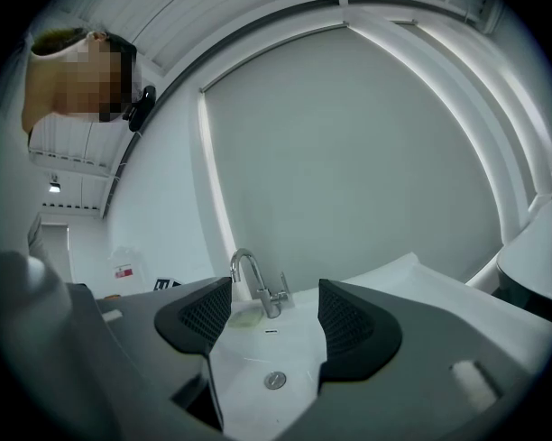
From the viewpoint of this photo, the faucet at <270, 306> is 0.405 m away.
The camera sees the point at <314, 247> at a depth of 0.608 m.
In this image, the depth of the dish at <244, 318> is roughly 0.432 m.
Depth-wise, the point at <216, 204> exceeds the point at <291, 264> by 0.100 m.
The actual distance between the faucet at <270, 306> and the dish at <244, 318> is close to 0.125 m.
